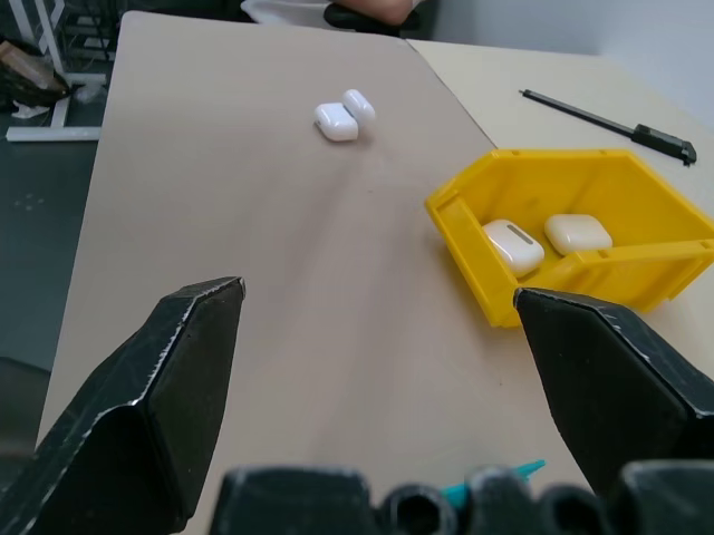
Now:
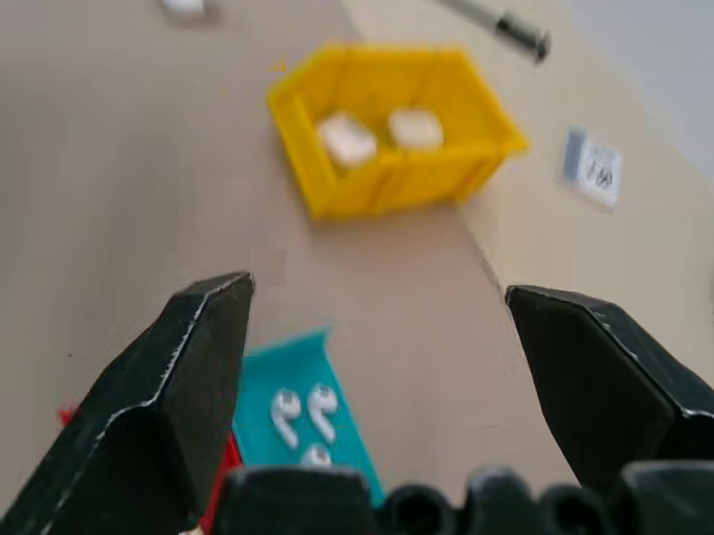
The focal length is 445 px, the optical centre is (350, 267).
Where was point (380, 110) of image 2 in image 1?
[538, 219]
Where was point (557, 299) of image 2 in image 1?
on the gripper
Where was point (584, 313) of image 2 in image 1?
on the gripper
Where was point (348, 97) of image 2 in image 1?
[511, 201]
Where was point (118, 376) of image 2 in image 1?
on the gripper
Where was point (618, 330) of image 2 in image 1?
on the gripper
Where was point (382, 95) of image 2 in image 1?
[544, 199]
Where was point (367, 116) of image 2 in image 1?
[528, 221]
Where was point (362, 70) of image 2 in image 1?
[528, 174]
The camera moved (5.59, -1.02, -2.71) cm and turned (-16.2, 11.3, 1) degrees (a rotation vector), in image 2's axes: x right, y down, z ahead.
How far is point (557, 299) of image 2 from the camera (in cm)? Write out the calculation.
In image 1: it moves with the camera, so can't triangulate
Depth by eye ≈ 8.0 cm
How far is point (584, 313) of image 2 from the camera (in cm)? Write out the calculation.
In image 1: it moves with the camera, so can't triangulate
Depth by eye ≈ 7.2 cm
